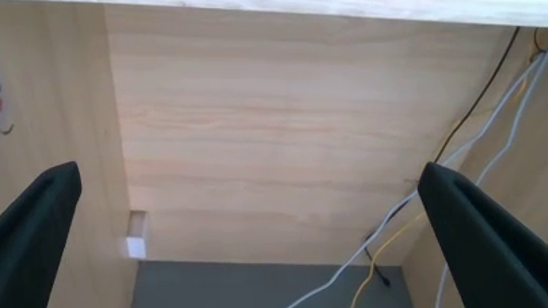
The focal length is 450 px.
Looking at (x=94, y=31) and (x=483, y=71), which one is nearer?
(x=94, y=31)

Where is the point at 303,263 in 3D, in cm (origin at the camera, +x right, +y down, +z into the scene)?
(7.7, 29.6, 122.2)

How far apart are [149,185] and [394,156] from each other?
0.525 m

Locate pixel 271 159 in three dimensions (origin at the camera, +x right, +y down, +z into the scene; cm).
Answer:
(-0.6, 1.4, 97.2)

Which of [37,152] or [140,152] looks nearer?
[37,152]

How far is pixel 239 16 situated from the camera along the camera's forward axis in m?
0.771

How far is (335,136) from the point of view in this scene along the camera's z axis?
0.951 m

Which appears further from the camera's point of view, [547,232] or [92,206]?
[547,232]

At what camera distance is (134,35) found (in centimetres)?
76.2

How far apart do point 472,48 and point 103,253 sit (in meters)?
0.728

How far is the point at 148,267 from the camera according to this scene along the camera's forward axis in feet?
3.762

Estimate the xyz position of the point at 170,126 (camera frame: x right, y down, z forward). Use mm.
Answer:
(-203, -52, 888)

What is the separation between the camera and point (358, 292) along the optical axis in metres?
1.186

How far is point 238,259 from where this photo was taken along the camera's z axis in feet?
3.900

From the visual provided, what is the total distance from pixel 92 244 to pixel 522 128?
76.7 centimetres

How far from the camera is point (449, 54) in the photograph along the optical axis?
33.77 inches

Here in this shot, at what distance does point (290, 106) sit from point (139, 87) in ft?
0.938

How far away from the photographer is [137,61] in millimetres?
792

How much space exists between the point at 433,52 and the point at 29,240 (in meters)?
0.848

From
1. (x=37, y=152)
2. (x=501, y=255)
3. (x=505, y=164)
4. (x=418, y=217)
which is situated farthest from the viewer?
(x=418, y=217)

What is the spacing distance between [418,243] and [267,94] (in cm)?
59.3

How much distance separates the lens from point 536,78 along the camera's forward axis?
849mm

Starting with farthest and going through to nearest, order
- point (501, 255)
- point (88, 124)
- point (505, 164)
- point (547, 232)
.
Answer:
point (505, 164), point (547, 232), point (88, 124), point (501, 255)
